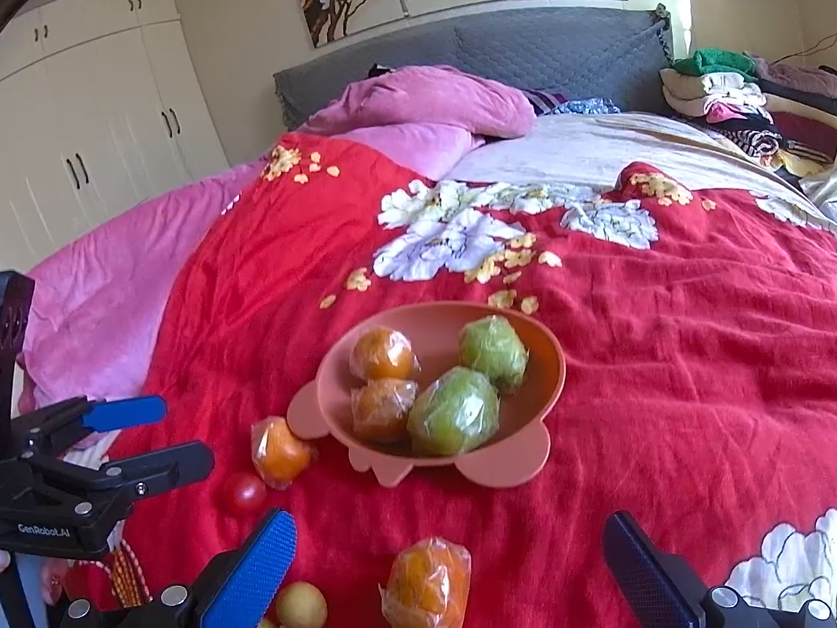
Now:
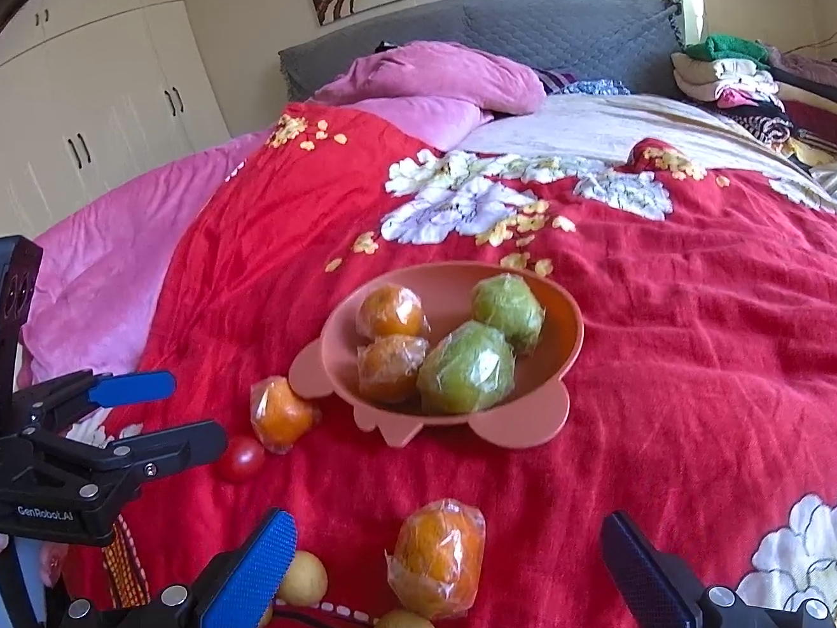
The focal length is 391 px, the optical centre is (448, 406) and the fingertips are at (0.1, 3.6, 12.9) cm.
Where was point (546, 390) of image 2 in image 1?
[528, 431]
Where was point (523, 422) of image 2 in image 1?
[506, 462]
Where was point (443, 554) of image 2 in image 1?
[431, 587]
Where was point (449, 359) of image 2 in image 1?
[436, 406]
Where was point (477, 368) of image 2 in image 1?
[462, 413]
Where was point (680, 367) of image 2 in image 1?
[659, 402]
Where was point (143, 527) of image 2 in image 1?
[149, 555]
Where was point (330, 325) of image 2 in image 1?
[325, 366]
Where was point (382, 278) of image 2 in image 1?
[374, 318]
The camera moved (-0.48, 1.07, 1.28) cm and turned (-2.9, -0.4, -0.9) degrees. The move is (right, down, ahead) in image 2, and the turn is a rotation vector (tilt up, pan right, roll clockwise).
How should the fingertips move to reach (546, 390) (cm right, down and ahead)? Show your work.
Match in image 1: (528, 431)
Lens distortion: small
Without the rotation = (528, 431) rotated by (2.9, 0.4, 0.9) degrees = (530, 412)
Shift in y = 412 - 390 = 22 px
Pixels from centre = 412 - 406 = 6 px
Depth = (focal length · move down - pixels from centre · move ahead) / shift = (391 · 1.07 - 6 · 1.28) / 22 = (418.37 - 7.68) / 22 = 410.69 / 22 = 18.7 cm
Right of the camera = (x - centre x) · depth / focal length = (546 - 448) · 18.7 / 391 = 4.7 cm
Down from the camera = (y - centre y) · depth / focal length = (390 - 406) · 18.7 / 391 = -0.8 cm
From the fingertips = (right, down, depth) - fingertips = (4.7, -0.8, 18.7) - (0.1, 3.6, 12.9) = (4.6, -4.4, 5.8) cm
Between the fingers? no
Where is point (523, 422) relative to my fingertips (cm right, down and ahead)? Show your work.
Match in image 1: (506, 462)
Lens distortion: small
Without the rotation = (506, 462) rotated by (2.9, 0.4, 0.9) degrees = (508, 443)
Shift in y = 443 - 422 = 21 px
Pixels from centre = 443 - 406 = 37 px
Depth = (focal length · move down - pixels from centre · move ahead) / shift = (391 · 1.07 - 37 · 1.28) / 21 = (418.37 - 47.36) / 21 = 371.01 / 21 = 17.7 cm
Right of the camera = (x - centre x) · depth / focal length = (523 - 448) · 17.7 / 391 = 3.4 cm
Down from the camera = (y - centre y) · depth / focal length = (422 - 406) · 17.7 / 391 = 0.7 cm
From the fingertips = (right, down, depth) - fingertips = (3.4, 0.7, 17.7) - (0.1, 3.6, 12.9) = (3.3, -2.9, 4.8) cm
Between the fingers? no
